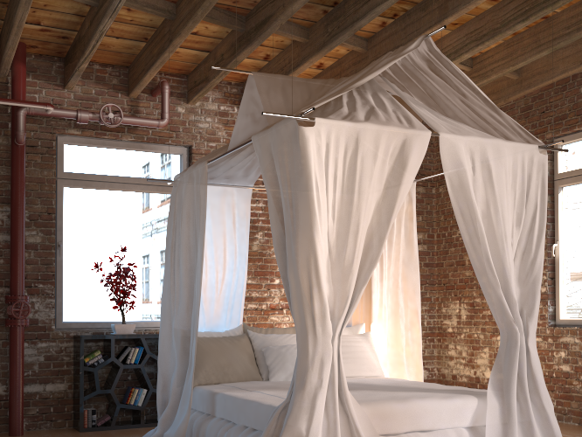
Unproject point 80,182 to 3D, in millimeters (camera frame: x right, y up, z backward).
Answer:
(-1953, 330, -7255)

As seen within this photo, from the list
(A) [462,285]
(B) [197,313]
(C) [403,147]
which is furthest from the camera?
(A) [462,285]

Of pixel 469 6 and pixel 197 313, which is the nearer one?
pixel 197 313

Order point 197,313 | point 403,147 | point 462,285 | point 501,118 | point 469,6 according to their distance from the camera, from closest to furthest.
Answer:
point 403,147, point 501,118, point 197,313, point 469,6, point 462,285

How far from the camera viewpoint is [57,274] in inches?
278

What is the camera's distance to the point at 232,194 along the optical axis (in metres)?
6.43

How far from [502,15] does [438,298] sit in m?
3.54

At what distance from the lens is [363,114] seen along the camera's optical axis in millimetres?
4685

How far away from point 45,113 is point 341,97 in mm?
3004

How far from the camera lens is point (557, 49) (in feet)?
21.7

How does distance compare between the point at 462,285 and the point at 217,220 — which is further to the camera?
the point at 462,285

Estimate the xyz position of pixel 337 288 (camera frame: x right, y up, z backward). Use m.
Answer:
(0.26, -0.39, -4.28)

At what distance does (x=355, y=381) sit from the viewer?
587 cm

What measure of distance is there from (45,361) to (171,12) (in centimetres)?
320

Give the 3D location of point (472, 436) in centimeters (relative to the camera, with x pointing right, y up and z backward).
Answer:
(113, -135, -466)

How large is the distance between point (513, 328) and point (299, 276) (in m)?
1.51

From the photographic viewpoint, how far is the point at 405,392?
4955mm

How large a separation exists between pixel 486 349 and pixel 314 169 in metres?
4.51

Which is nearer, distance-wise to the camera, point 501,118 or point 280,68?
point 501,118

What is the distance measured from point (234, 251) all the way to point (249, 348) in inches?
32.5

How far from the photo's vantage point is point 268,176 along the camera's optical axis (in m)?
4.61

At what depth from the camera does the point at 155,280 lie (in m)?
7.47

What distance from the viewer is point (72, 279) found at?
7.13 metres
